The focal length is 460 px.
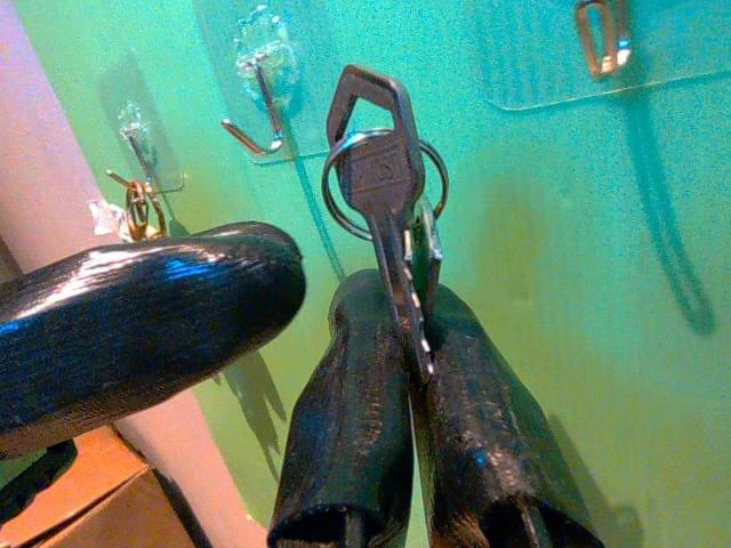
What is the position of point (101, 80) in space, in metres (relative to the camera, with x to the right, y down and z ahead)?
(-0.121, -0.089, 0.212)

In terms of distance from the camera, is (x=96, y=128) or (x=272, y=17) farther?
(x=96, y=128)

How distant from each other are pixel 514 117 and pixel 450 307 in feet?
0.146

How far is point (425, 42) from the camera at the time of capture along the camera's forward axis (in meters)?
0.104

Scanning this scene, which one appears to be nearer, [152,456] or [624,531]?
[624,531]

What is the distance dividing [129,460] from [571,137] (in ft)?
2.604

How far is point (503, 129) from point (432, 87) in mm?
20

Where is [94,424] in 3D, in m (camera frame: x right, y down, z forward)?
(-0.050, 0.029, 0.085)

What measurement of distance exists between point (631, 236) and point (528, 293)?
28 millimetres

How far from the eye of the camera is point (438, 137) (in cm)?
11.1

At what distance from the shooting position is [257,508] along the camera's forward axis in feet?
1.105

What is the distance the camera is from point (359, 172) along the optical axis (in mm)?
78

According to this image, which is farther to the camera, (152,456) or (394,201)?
(152,456)

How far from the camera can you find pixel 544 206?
0.100m

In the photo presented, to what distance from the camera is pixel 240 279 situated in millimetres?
81

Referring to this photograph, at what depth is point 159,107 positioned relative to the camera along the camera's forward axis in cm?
18.7

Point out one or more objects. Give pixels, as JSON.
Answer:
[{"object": "ring", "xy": [328, 192]}]

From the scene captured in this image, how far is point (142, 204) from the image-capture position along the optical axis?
22.0 cm
